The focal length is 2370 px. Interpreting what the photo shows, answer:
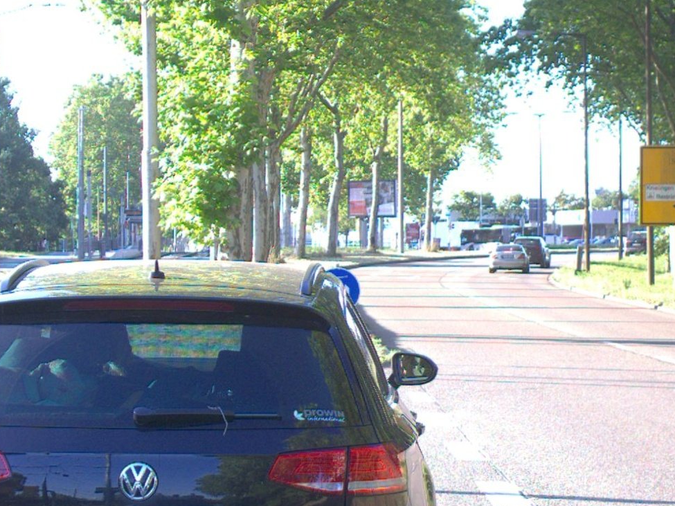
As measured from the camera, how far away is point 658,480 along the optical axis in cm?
1544

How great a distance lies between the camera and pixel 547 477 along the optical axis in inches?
608

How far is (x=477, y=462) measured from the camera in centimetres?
1640

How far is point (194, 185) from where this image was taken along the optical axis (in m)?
40.9

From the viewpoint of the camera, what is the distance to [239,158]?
133 feet

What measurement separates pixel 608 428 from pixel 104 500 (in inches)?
534

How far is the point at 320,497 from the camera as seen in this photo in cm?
678

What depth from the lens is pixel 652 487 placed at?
1487 centimetres

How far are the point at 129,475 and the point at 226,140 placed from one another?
3489 cm

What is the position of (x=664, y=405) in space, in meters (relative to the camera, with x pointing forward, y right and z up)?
(22.62, 3.12, -1.45)

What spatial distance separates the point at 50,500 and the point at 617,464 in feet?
33.7

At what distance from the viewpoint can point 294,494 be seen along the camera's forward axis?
669 centimetres

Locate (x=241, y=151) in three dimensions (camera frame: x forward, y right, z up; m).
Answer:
(40.60, -1.63, 1.73)

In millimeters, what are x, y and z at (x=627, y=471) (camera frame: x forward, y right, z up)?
(15967, 1948, -1462)

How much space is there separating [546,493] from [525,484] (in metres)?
0.53

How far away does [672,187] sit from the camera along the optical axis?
67569mm
